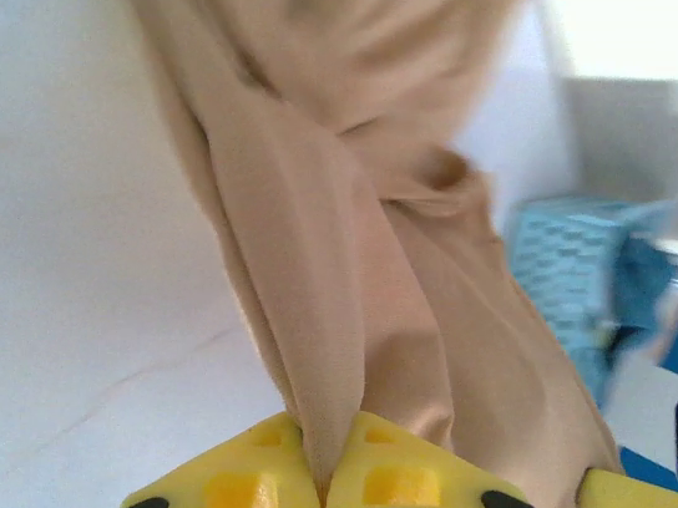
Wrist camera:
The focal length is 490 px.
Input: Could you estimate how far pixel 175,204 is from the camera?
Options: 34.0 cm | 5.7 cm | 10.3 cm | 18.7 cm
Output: 18.7 cm
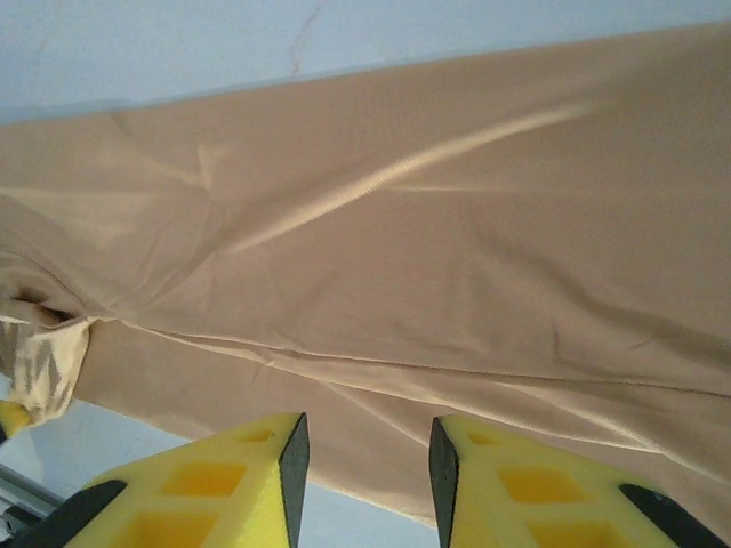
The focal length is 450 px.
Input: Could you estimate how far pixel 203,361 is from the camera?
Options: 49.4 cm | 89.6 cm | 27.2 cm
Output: 27.2 cm
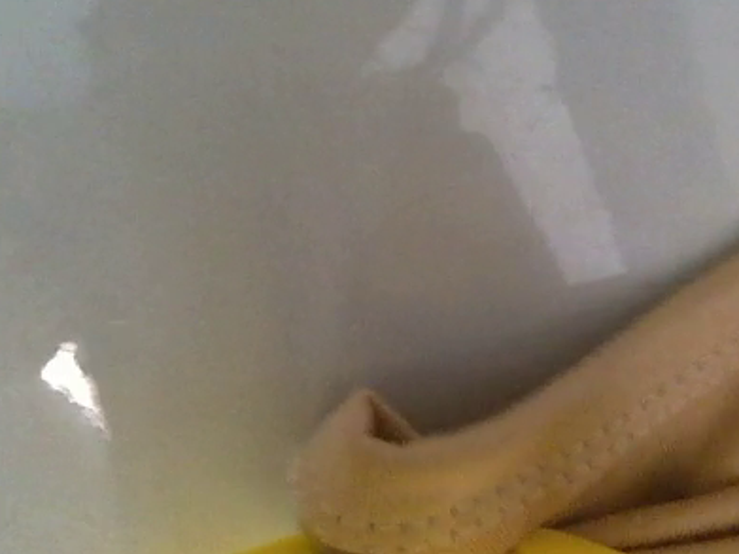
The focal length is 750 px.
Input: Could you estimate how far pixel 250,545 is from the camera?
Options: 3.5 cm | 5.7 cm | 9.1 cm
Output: 9.1 cm
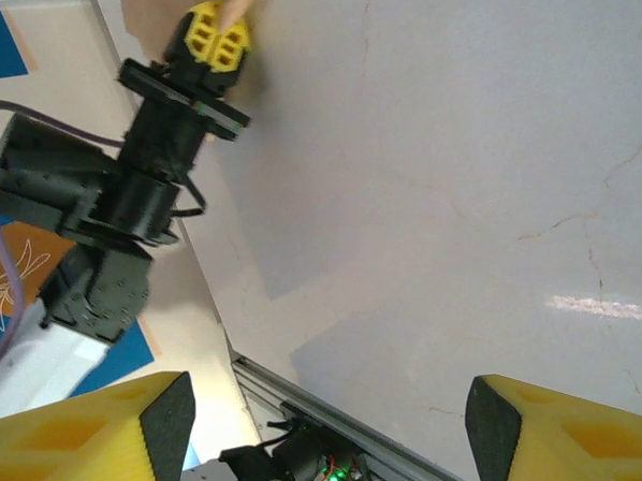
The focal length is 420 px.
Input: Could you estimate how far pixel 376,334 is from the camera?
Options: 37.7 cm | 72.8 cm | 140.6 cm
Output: 37.7 cm
